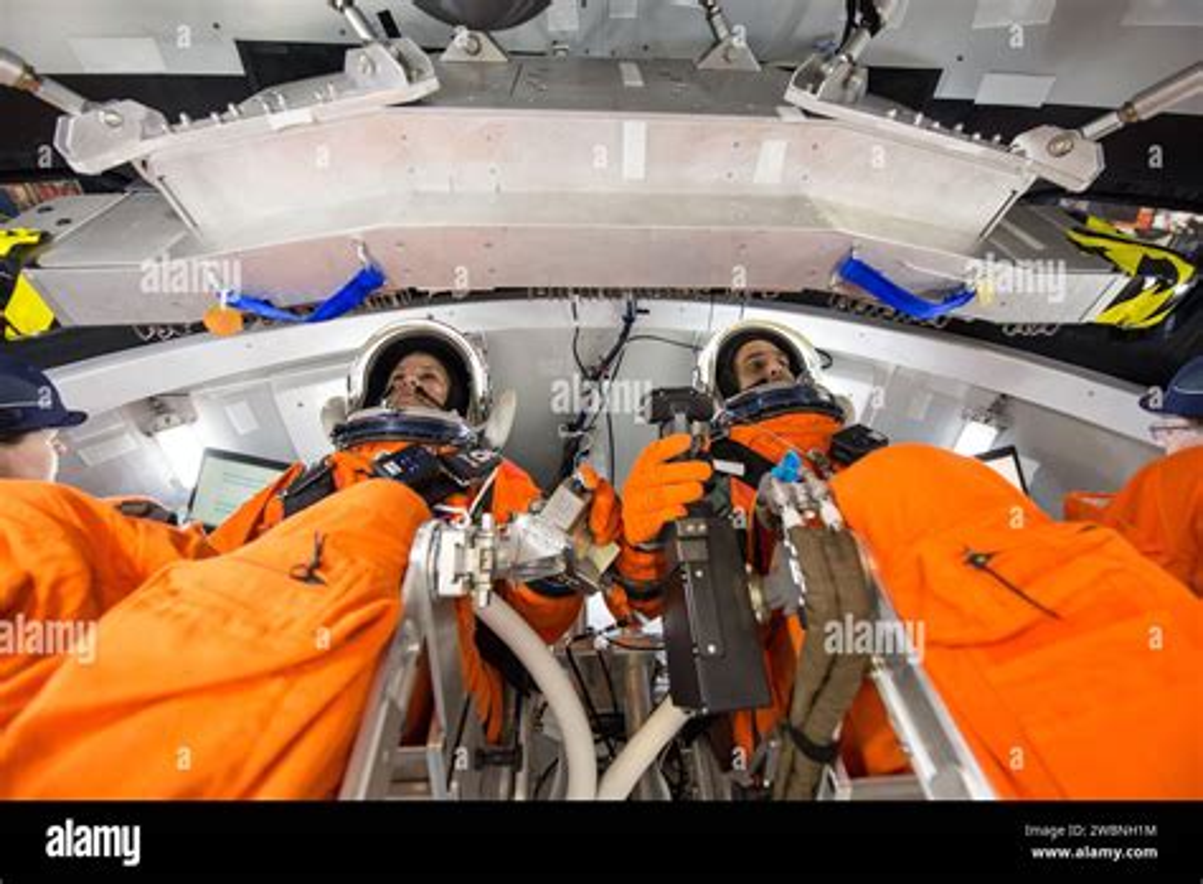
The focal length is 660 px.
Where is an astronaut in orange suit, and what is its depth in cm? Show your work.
Pixel: (760, 433)
Endpoints: (734, 743), (760, 321)
Size in the image = √((760 − 734)² + (743 − 321)²) = 423 px
True size ≈ 84.6 cm
Distance = focal length × true size / size in the image = 660 × 84.6 / 423 = 132.0 cm
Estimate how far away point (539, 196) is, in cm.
93.6
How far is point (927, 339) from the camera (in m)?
1.551
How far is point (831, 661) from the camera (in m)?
0.694
